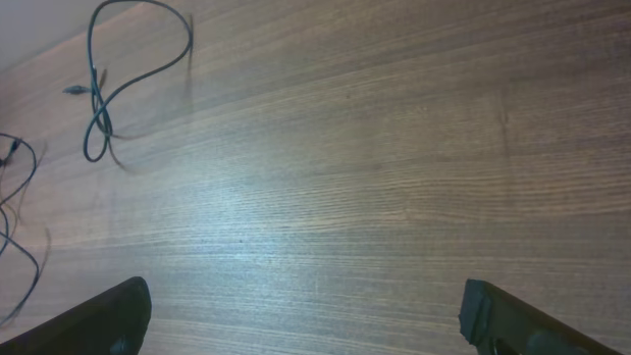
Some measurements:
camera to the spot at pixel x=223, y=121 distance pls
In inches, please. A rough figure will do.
around 15 in
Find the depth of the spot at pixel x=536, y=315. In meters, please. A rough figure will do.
around 0.07 m
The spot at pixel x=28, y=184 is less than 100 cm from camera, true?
yes
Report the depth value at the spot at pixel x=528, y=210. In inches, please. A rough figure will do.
around 9 in
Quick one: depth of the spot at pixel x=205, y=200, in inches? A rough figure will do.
around 14 in
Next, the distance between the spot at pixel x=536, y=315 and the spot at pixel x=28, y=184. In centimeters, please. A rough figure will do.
around 68 cm
